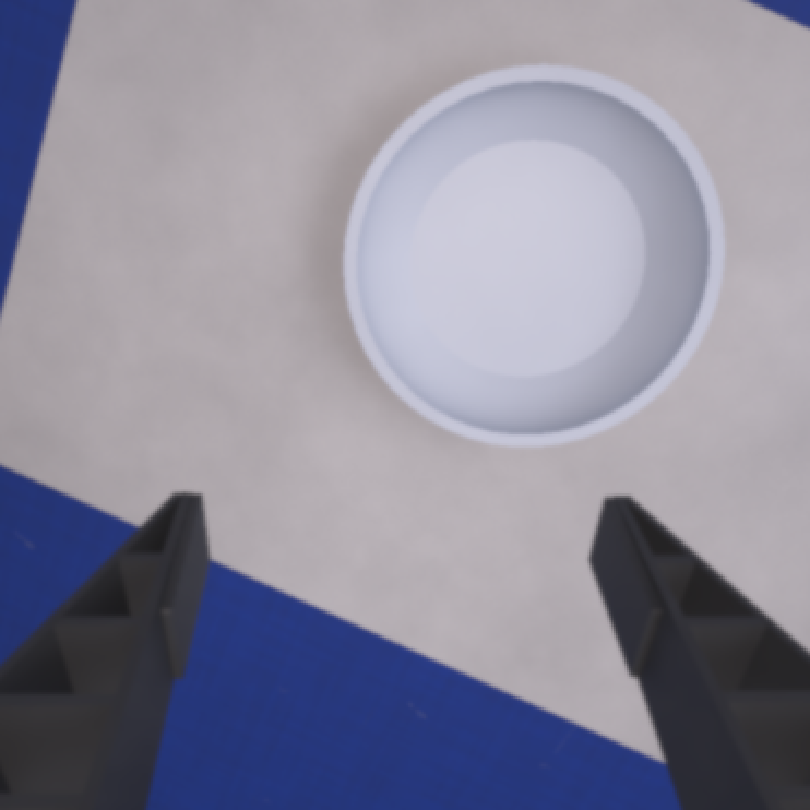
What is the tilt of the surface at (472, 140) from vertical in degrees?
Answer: ~57 deg.
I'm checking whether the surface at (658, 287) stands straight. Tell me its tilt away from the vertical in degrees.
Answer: ~56 deg.
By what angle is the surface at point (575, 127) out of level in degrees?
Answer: ~35 deg.
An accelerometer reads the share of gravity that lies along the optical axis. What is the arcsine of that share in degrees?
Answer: ~73 deg.
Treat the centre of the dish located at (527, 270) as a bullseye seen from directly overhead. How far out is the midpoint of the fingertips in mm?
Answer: ~43 mm.
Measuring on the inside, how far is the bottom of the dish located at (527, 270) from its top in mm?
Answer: ~19 mm.
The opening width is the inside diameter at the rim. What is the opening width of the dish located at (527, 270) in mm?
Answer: ~103 mm.
